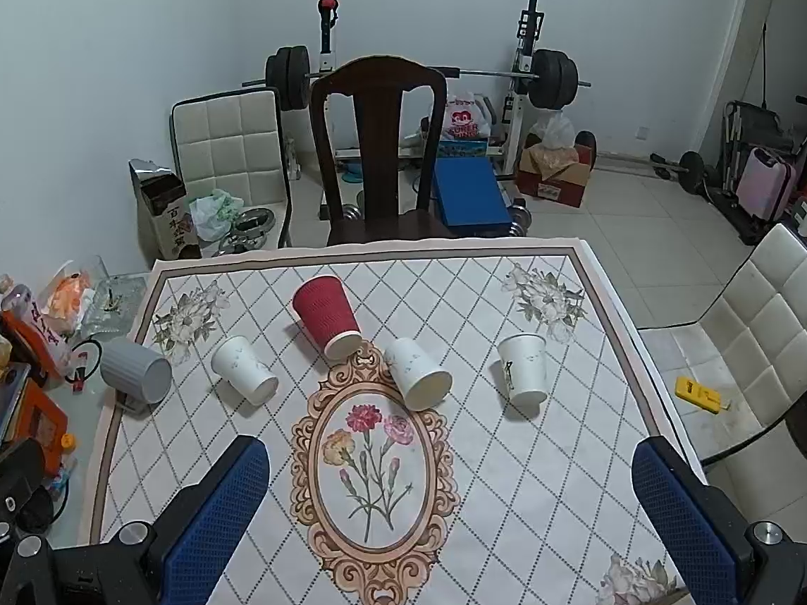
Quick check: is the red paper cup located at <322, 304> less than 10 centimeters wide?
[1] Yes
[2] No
1
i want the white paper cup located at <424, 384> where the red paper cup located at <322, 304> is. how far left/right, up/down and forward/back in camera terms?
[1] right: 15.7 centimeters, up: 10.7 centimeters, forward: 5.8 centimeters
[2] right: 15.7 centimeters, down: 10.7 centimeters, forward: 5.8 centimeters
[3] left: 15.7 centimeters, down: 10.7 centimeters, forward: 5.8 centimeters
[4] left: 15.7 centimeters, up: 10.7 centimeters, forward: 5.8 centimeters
4
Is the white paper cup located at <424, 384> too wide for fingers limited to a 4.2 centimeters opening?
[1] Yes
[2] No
1
